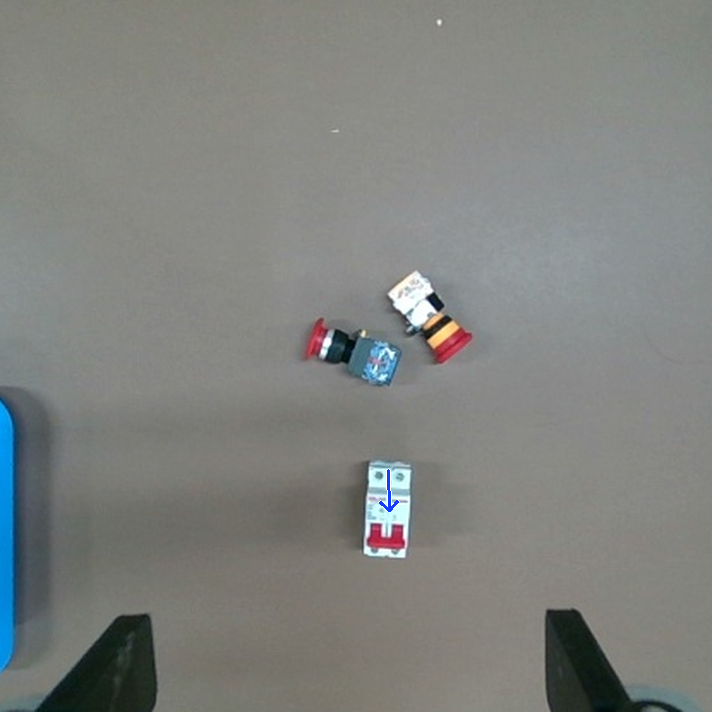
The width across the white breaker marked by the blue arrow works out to 4 cm.
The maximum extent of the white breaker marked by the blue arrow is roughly 8 cm.
